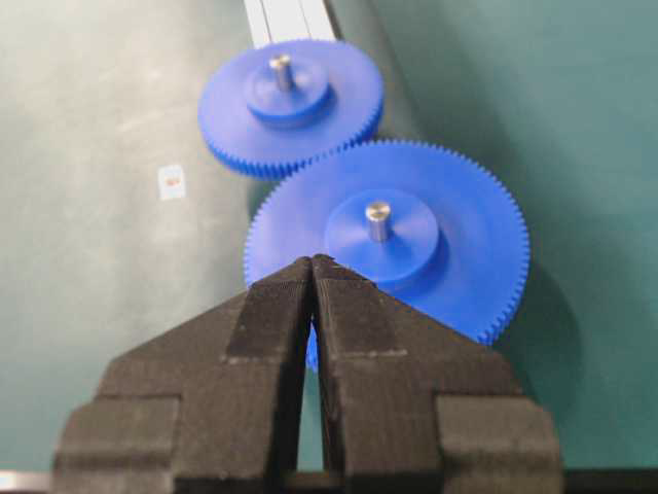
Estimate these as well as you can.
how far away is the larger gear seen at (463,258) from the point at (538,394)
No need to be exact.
Around 0.08 metres.

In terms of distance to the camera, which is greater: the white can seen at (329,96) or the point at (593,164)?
Not in view.

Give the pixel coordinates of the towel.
No towel in view.

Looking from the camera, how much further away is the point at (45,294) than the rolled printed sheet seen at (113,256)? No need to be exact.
No rolled printed sheet in view.

